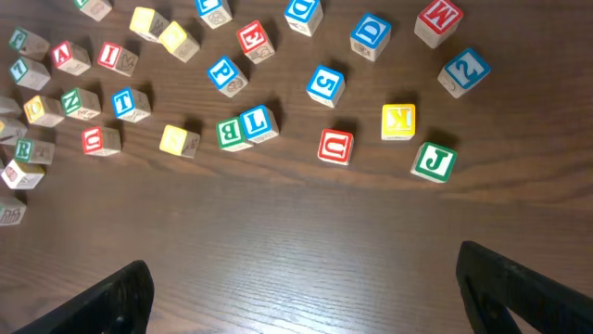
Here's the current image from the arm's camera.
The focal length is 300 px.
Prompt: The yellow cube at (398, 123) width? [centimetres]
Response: Something like 3.0 centimeters.

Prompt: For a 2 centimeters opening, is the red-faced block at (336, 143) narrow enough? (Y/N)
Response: N.

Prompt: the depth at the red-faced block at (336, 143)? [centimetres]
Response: It's roughly 30.0 centimeters from the lens.

